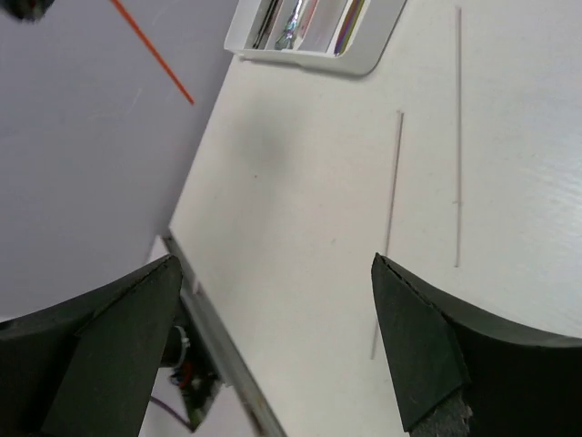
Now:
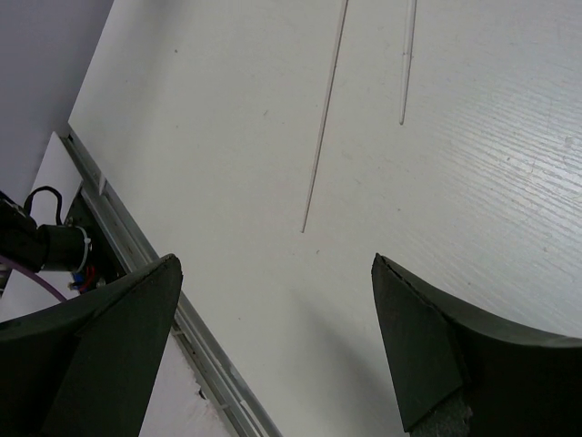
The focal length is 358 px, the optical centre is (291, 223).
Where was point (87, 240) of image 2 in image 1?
[185, 340]
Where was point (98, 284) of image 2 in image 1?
[193, 382]
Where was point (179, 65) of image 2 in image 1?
[259, 188]
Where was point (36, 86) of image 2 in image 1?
[147, 200]
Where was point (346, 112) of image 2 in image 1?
[405, 249]
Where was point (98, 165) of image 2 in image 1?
[193, 267]
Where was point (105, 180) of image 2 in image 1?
[199, 281]
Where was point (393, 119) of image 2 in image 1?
[448, 261]
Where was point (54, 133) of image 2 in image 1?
[157, 236]
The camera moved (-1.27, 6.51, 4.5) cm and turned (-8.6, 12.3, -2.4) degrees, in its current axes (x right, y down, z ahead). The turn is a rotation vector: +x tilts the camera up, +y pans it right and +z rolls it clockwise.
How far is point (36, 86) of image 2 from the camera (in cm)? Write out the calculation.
Match in image 1: (147, 200)
Lens distortion: small
Corrected for the turn = (147, 200) rotated by (8.6, -12.3, 2.4) degrees = (45, 130)
Disparity in y = 130 − 86 = 44 px
Pixels from centre = 130 − 223 = -93 px
Depth = (focal length × move down − pixels from centre × move ahead) / disparity = (358 × 6.51 − (-93) × 4.5) / 44 = (2330.58 − (-418.5)) / 44 = 2749.08 / 44 = 62.5 cm
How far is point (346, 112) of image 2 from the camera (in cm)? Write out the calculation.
Match in image 1: (405, 249)
Lens distortion: small
Corrected for the turn = (405, 249) rotated by (8.6, -12.3, 2.4) degrees = (324, 198)
Disparity in y = 198 − 112 = 86 px
Pixels from centre = 198 − 223 = -25 px
Depth = (focal length × move down − pixels from centre × move ahead) / disparity = (358 × 6.51 − (-25) × 4.5) / 86 = (2330.58 − (-112.5)) / 86 = 2443.08 / 86 = 28.4 cm
